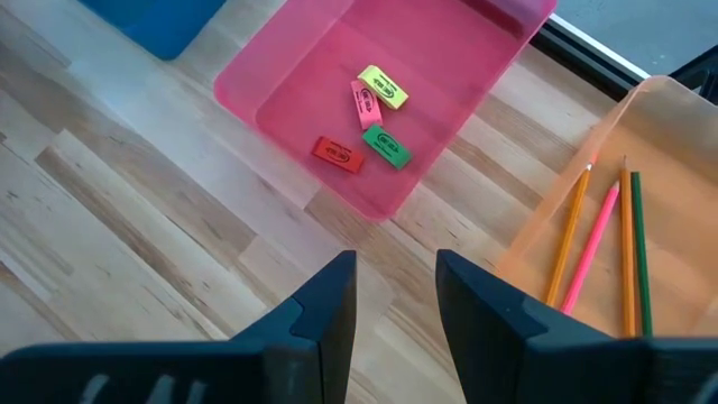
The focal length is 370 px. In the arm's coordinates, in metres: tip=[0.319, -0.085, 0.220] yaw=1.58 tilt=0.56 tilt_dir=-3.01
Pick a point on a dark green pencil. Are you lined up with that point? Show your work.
Dark green pencil: pixel (640, 229)
Going straight down, the gripper lands at: (396, 272)
Error right in the picture ≈ 0.222 m
Error up in the picture ≈ 0.037 m
Picture right, in the arm's axes = (cos(yaw), sin(yaw)) = (cos(1.58), sin(1.58)) = (-0.009, 1.000)
Picture up, in the arm's axes = (-sin(yaw), cos(yaw)) = (-1.000, -0.009)
Move = error right × picture right + error up × picture up = 0.222 × (-0.009, 1.000) + 0.037 × (-1.000, -0.009) = (-0.039, 0.222) m
Target = tip + move = (0.319, -0.085) + (-0.039, 0.222) = (0.280, 0.137) m
Distance to move = √((-0.039)² + 0.222²) = 0.225 m
Lined up (within 0.02 m)? 0.225 ≥ 0.02, so no
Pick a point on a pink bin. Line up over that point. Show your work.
Pink bin: pixel (444, 44)
Going straight down, the gripper lands at: (396, 272)
Error right in the picture ≈ 0.053 m
Error up in the picture ≈ 0.229 m
Picture right, in the arm's axes = (cos(yaw), sin(yaw)) = (cos(1.58), sin(1.58)) = (-0.009, 1.000)
Picture up, in the arm's axes = (-sin(yaw), cos(yaw)) = (-1.000, -0.009)
Move = error right × picture right + error up × picture up = 0.053 × (-0.009, 1.000) + 0.229 × (-1.000, -0.009) = (-0.229, 0.051) m
Target = tip + move = (0.319, -0.085) + (-0.229, 0.051) = (0.090, -0.034) m
Distance to move = √((-0.229)² + 0.051²) = 0.235 m
Already lined up (within 0.02 m)? 0.235 ≥ 0.02, so no
